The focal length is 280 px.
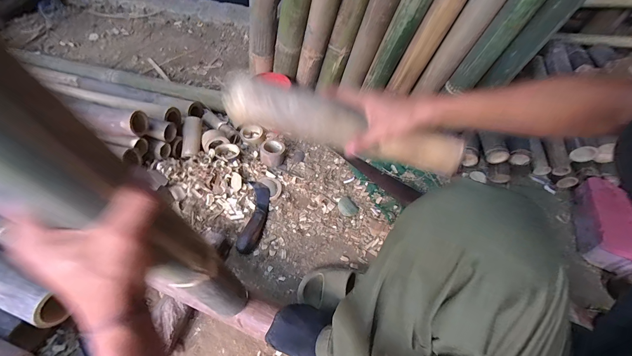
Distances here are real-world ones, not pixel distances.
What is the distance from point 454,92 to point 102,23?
163.2cm

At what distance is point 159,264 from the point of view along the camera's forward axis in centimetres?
28.0

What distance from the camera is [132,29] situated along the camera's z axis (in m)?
1.34

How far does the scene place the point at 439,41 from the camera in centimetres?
78.1

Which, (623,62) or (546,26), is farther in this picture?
(623,62)

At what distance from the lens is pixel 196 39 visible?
1.31 m

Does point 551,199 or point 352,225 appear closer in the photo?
point 352,225

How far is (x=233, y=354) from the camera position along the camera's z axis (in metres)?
0.58

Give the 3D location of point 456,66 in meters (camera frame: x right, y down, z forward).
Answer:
(0.428, -0.339, 0.843)

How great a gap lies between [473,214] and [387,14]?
709mm

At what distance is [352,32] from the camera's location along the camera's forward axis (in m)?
0.80

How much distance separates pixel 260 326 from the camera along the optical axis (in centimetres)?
53.5

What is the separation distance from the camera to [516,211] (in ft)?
0.65

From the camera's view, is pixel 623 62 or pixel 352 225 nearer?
pixel 352 225

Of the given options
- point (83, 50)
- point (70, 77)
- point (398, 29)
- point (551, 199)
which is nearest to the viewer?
point (398, 29)

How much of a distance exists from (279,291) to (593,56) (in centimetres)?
168.3

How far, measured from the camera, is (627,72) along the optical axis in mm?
930

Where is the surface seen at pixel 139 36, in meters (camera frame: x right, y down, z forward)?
(-0.833, -0.668, 1.307)

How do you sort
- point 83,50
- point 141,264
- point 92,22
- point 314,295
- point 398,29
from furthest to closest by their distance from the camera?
point 92,22, point 83,50, point 398,29, point 314,295, point 141,264

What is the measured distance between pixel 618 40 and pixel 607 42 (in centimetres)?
4.8

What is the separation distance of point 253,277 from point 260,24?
70.1cm

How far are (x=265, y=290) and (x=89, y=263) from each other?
20.20 inches

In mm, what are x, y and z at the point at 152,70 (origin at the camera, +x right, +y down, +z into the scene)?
(-698, -460, 1180)
